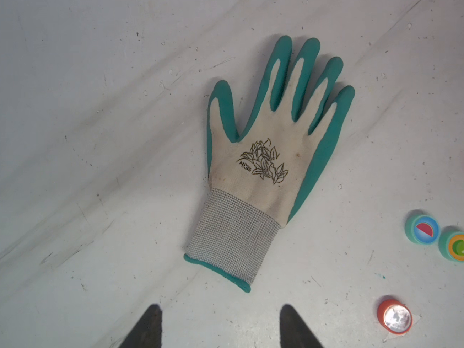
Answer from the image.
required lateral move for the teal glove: right
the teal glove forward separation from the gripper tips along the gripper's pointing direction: 15.6 cm
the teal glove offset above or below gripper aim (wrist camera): up by 1.1 cm
